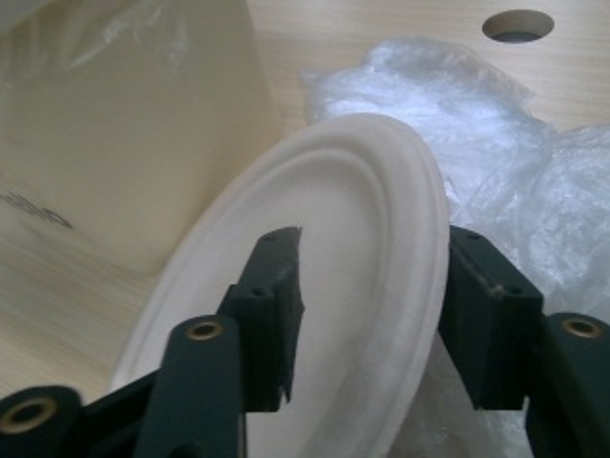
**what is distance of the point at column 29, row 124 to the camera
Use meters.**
0.151 m.

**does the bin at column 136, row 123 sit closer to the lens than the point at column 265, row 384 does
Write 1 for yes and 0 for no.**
0

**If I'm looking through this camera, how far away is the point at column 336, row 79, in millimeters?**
193 mm.

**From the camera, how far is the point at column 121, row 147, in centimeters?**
17.8 cm.

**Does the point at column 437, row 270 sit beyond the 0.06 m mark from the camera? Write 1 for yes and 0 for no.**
1

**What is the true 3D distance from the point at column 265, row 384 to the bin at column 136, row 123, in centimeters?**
14.0 cm.

